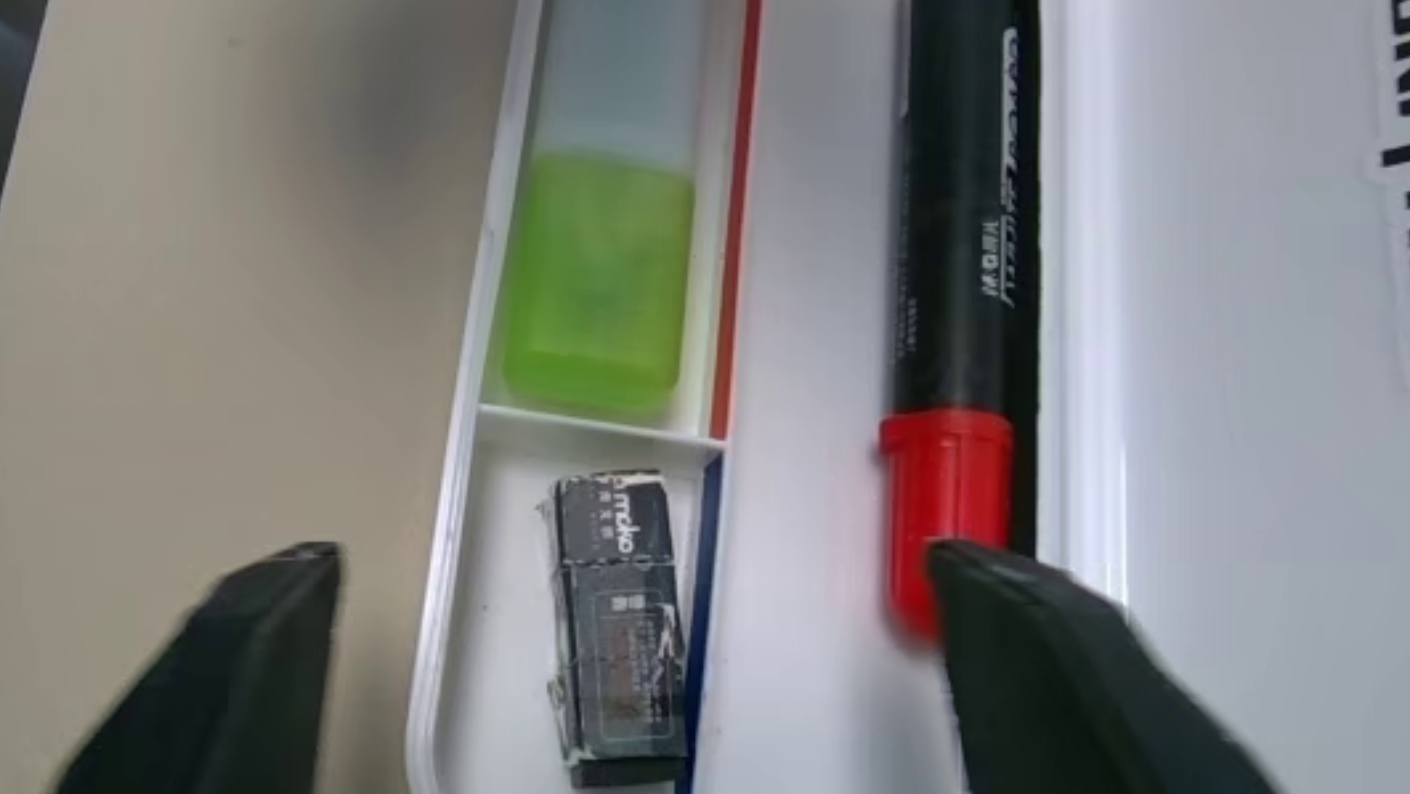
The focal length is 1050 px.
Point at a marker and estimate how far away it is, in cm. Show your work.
Position in the image: (949, 439)
Edge pixels: (898, 272), (1012, 274)
Size in the image = √((1012 - 898)² + (274 - 272)²) = 114 px
True size ≈ 1.7 cm
Depth = focal length · true size / size in the image = 1050 · 1.7 / 114 = 15.7 cm
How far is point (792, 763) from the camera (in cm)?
15.0
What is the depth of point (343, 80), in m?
0.17
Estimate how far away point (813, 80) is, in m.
0.17
